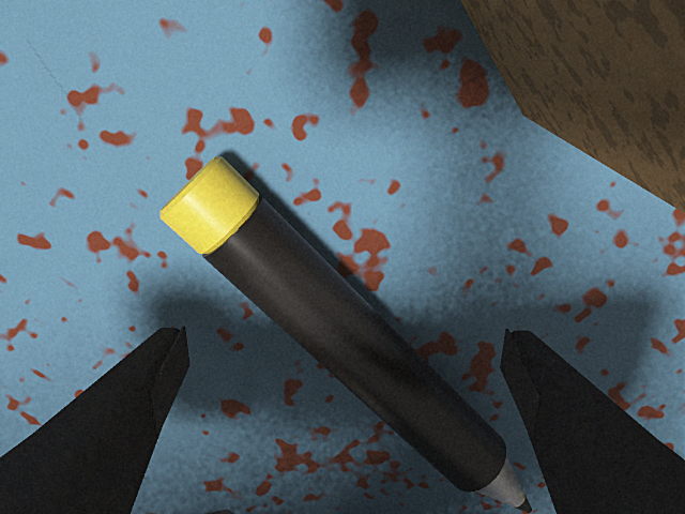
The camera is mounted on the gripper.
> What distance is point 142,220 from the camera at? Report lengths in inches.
approximately 5 inches
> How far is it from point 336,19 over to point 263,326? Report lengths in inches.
approximately 3 inches
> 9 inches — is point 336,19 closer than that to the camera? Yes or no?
yes
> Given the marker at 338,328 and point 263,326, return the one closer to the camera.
the marker at 338,328
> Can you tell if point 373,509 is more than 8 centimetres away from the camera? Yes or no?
yes
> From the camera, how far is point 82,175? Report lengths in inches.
approximately 5 inches
